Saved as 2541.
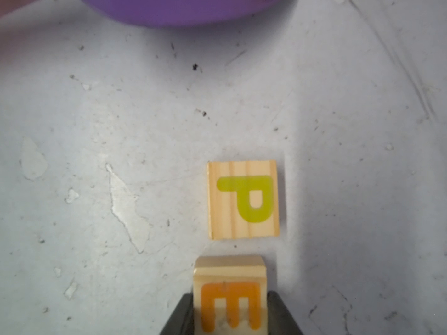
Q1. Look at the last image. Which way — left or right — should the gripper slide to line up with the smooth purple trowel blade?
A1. Left.

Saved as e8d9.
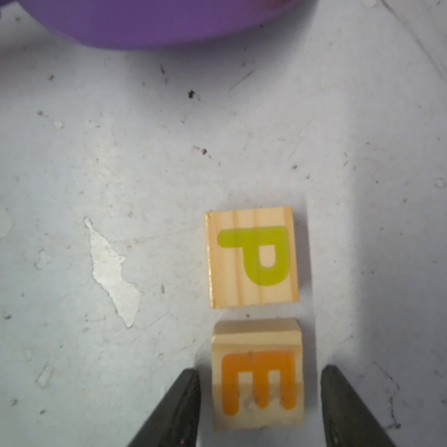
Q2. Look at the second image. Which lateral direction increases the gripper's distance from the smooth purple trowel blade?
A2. Right.

